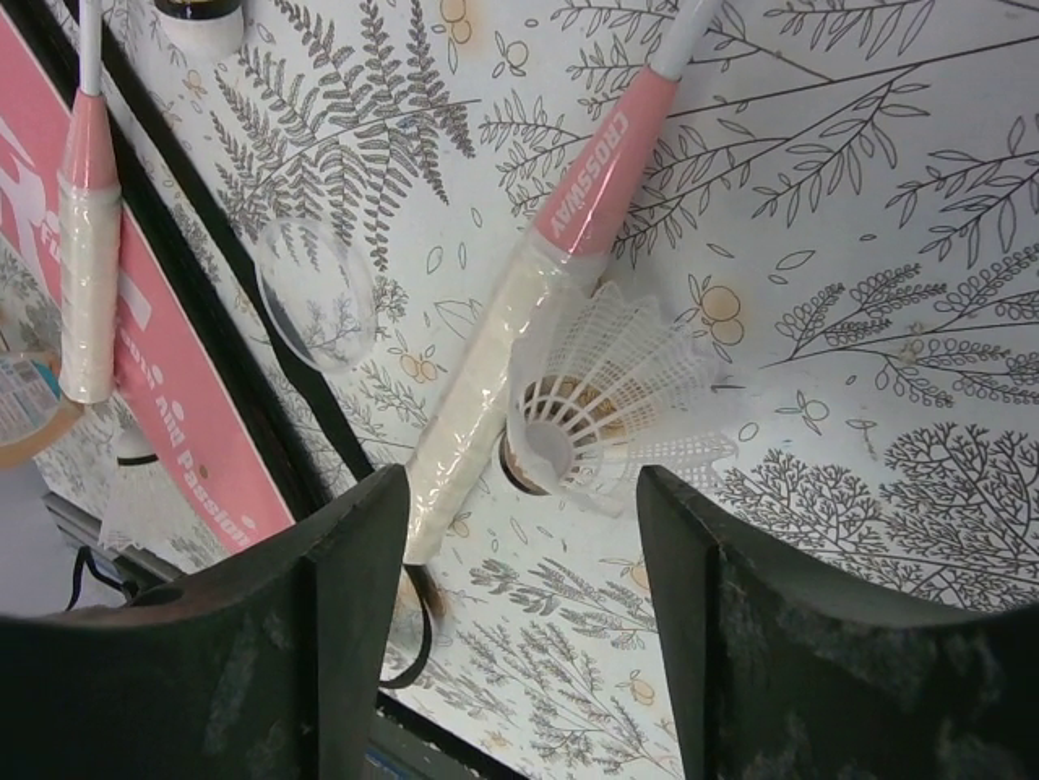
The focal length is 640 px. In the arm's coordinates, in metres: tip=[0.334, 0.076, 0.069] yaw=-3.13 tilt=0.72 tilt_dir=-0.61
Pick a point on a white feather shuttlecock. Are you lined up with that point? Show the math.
White feather shuttlecock: at (611, 397)
Where the gripper would land if lowered vertically: (607, 408)
Gap right in the image ≈ 0.000 m
Gap up in the image ≈ 0.002 m
Image right, in the arm's axes = (cos(yaw), sin(yaw)) = (cos(-3.13), sin(-3.13)) = (-1.000, -0.012)
Image up, in the arm's axes = (-sin(yaw), cos(yaw)) = (0.012, -1.000)
Move = gap right · image right + gap up · image up = 0.000 · (-1.000, -0.012) + 0.002 · (0.012, -1.000) = (0.000, -0.002) m
Target = tip + move = (0.334, 0.076) + (0.000, -0.002) = (0.334, 0.074) m
Distance to move = √(0.000² + (-0.002)²) = 0.002 m
Lined up (within 0.02 m)? 0.002 < 0.02, so yes
